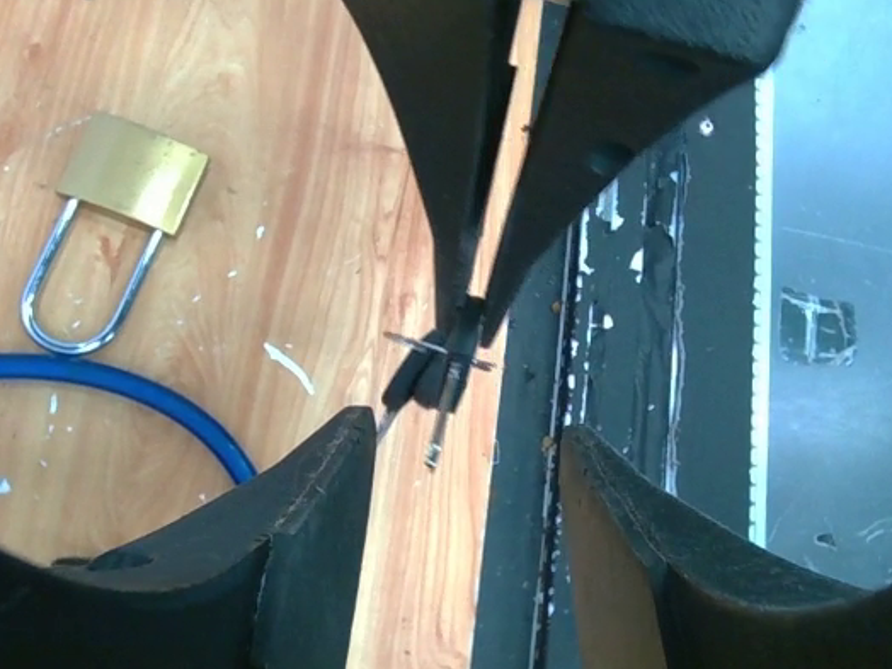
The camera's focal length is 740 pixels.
<question>Measure the brass padlock at (133, 174) for me, longest side. Use centimeters. Leave out the unit.</question>
<answer>11.3</answer>
<question>Could you tell me whether the brass padlock at (133, 174) would fit into a gap 2 cm wide? Reply YES or NO.</question>
<answer>NO</answer>
<question>What's the z-distance of the brass padlock at (133, 174) from the camera? Use centimeters. Leave out the unit.</question>
<answer>34.7</answer>
